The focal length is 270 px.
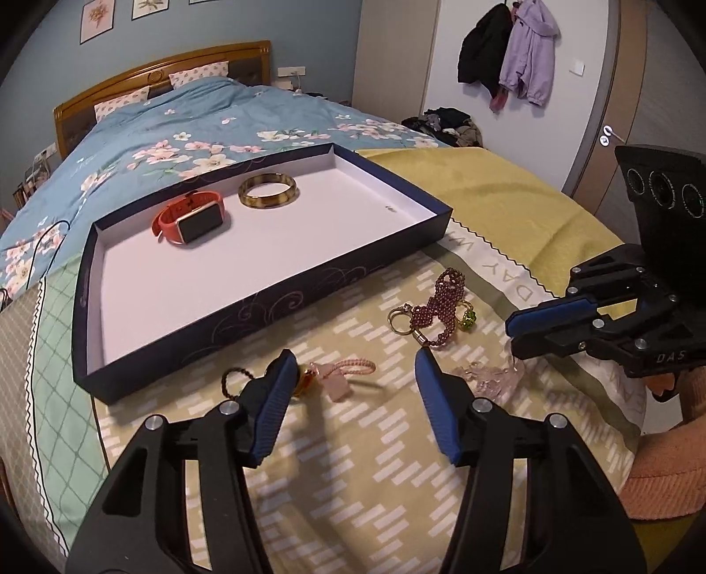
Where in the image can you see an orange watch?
(189,219)

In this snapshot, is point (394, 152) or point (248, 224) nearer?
point (248, 224)

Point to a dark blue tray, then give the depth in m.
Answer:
(264, 305), 0.144 m

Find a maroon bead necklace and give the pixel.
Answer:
(445, 300)

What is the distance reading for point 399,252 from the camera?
204mm

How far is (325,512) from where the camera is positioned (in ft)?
0.295

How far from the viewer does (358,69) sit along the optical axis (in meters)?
1.973

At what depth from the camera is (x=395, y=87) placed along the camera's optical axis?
1.786m

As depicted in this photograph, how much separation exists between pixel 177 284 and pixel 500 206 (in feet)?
1.188

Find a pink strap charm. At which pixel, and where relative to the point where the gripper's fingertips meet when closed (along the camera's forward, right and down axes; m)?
[339,373], offset (0.009, -0.008, 0.013)

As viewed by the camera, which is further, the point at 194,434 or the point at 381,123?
the point at 381,123

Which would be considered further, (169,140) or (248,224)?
(169,140)

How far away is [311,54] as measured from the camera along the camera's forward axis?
5.622 ft

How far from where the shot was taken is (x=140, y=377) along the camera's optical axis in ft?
0.357

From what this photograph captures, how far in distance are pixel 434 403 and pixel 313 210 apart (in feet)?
0.678

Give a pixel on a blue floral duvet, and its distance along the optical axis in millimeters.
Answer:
[176,133], 644 millimeters

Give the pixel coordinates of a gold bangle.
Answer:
[268,191]

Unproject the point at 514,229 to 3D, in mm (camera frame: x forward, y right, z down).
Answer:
(271, 183, -64)

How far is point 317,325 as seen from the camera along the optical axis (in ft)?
0.536

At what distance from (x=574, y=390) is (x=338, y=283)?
0.189m

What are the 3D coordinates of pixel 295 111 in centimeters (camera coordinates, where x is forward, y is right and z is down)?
(94.5, -25.1, -71.8)

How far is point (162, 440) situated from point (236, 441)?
2.4 cm

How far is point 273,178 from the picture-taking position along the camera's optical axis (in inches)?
11.05
